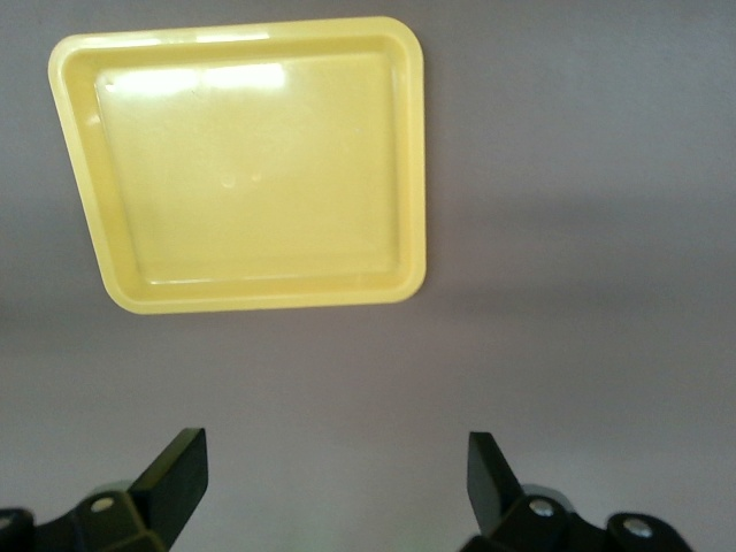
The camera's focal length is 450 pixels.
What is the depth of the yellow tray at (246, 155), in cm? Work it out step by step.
Physical size ≈ 33.2 cm
Edges: (75, 175), (423, 157)
Size in the image = √((423 − 75)² + (175 − 157)²) = 348 px
Depth = focal length × physical size / size in the image = 450 × 33.2 / 348 = 42.9 cm
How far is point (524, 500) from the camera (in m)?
0.108
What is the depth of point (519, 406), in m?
0.537
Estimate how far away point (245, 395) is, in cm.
53.5
